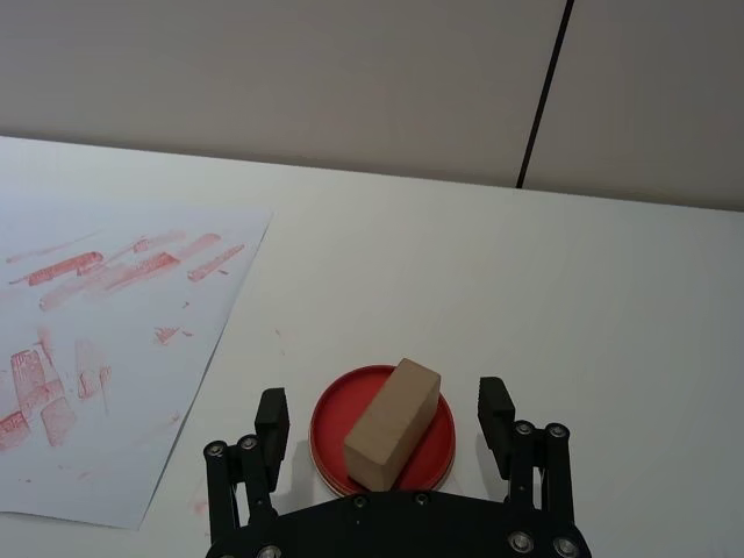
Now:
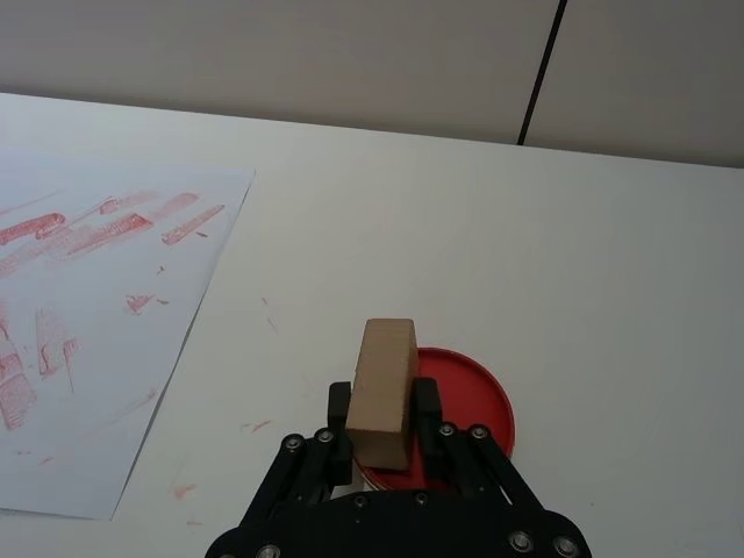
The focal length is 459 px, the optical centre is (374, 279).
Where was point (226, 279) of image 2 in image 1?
[244, 313]
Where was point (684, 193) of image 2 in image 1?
[673, 233]
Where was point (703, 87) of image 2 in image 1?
[689, 134]
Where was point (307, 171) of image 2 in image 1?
[320, 213]
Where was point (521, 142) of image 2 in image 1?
[520, 185]
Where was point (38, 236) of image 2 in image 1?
[79, 273]
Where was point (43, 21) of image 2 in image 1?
[90, 82]
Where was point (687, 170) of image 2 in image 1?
[677, 210]
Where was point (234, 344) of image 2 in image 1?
[250, 373]
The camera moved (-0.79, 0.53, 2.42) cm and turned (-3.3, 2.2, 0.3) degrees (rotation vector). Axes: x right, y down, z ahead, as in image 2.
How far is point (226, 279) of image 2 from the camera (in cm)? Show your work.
Same point in image 1: (244, 313)
Lens distortion: small
With the camera's turn undone = (244, 313) rotated by (3.3, -2.2, -0.3) degrees = (225, 287)
Shift in y = 287 − 279 = 8 px, too small to triangulate
Estimated depth ≈ 25.4 cm
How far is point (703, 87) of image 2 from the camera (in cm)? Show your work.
Same point in image 1: (689, 134)
Lens distortion: small
With the camera's turn undone = (689, 134) rotated by (3.3, -2.2, -0.3) degrees = (669, 107)
Shift in x = 669 − 703 = -34 px
Pixels from centre = 669 − 374 = 295 px
Depth = (focal length × move right − pixels from centre × move ahead) / shift = (459 × (-0.79) − 295 × 2.42) / (-34) = (-362.61 − 713.9) / (-34) = -1076.51 / (-34) = 31.7 cm
